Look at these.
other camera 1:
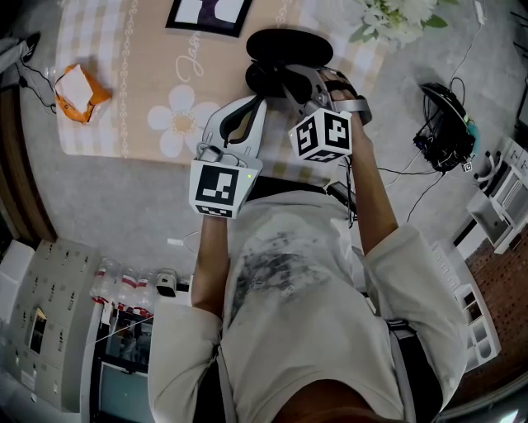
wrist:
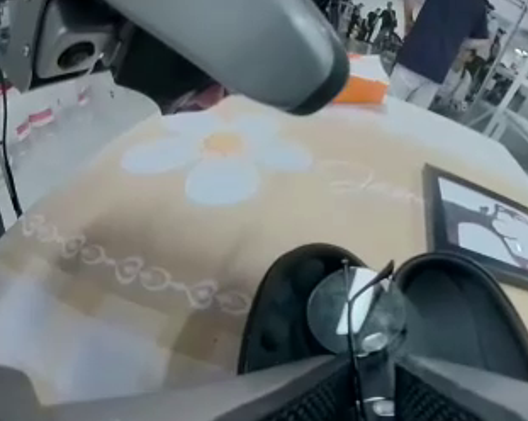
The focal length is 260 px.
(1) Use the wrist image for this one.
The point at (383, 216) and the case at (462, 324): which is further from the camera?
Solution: The farther one is the point at (383, 216).
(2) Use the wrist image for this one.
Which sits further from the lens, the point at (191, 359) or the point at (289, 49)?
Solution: The point at (191, 359).
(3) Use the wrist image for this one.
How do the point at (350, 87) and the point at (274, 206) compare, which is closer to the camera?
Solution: The point at (274, 206) is the nearer one.
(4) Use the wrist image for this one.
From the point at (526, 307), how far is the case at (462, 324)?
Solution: 10.1 cm
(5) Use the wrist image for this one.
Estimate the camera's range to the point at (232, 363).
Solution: The point at (232, 363) sits about 12.4 cm away.
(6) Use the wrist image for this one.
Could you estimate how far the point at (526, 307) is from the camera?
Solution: I'd say 12.6 cm.
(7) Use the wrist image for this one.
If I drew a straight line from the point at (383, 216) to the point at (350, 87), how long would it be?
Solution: They're about 28.5 cm apart.
